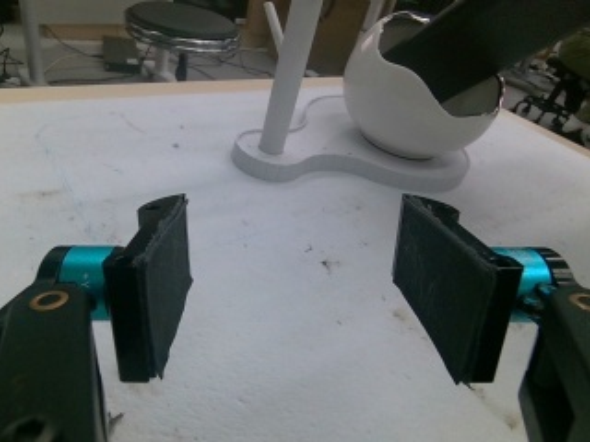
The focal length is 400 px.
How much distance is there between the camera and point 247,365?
18.0 centimetres

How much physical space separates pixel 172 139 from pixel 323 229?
0.15m

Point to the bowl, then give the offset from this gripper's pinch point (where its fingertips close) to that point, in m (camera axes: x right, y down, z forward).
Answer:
(410,118), offset (0.091, -0.088, 0.212)

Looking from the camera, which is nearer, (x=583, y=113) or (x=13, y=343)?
(x=13, y=343)

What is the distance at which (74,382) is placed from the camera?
5.1cm

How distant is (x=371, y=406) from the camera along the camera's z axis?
0.18 metres

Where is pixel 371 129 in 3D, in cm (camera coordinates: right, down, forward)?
(6.5, -7.9, 35.4)

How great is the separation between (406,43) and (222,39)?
0.87 meters

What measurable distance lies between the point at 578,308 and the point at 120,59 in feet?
7.44

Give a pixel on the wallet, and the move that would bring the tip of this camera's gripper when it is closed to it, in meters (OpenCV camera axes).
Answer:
[493, 35], offset (0.135, -0.134, 0.171)

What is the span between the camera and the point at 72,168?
0.839ft

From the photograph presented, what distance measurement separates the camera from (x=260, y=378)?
177 mm

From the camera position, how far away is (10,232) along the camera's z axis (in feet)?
0.66

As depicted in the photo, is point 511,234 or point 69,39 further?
point 69,39

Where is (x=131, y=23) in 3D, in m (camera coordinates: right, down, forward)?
(-0.419, -0.509, 0.987)

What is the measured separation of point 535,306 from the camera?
0.257ft

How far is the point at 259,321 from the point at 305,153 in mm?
169

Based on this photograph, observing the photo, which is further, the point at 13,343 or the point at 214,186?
the point at 214,186

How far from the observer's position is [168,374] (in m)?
0.17
